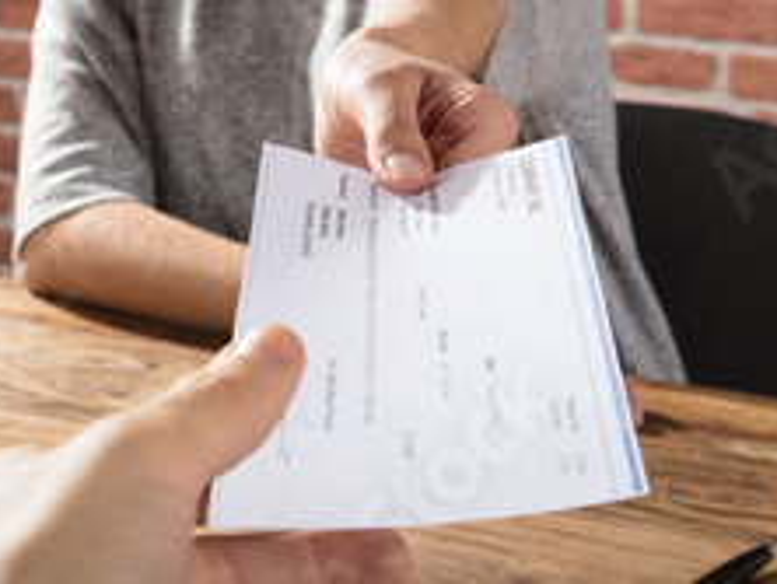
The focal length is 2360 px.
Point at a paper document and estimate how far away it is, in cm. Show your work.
Location: (432, 347)
Edge pixels: (260, 169), (582, 505)
Span in the image = √((582 - 260)² + (505 - 169)²) = 465 px
Real span ≈ 18.0 cm
Depth = focal length × real span / span in the image = 2360 × 18.0 / 465 = 91.4 cm
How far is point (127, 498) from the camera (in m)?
0.822
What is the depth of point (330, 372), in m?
0.905
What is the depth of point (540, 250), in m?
0.952
